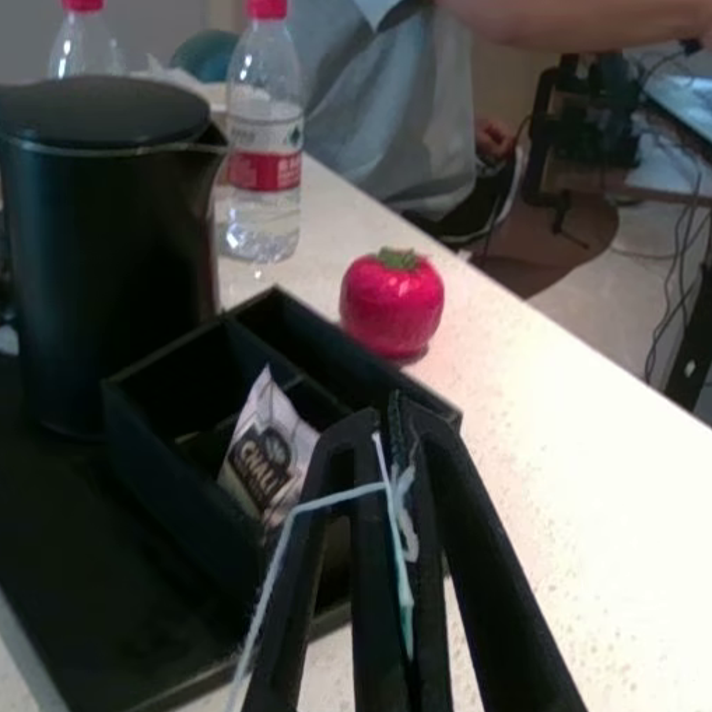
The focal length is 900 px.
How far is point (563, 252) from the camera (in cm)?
149.1
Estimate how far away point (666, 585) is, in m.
0.49
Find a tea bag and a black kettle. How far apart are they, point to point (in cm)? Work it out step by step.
Tea bag: pixel (274, 437), depth ~ 44.2 cm
Black kettle: pixel (107, 143), depth ~ 45.8 cm
Offset across the image ~ 17.3 cm
Depth offset = 45.8 - 44.2 = 1.6 cm
Distance = sqrt(offset across the image**2 + depth offset**2) = sqrt(17.3**2 + 1.6**2) = 17.4 cm
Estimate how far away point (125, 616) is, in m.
0.45
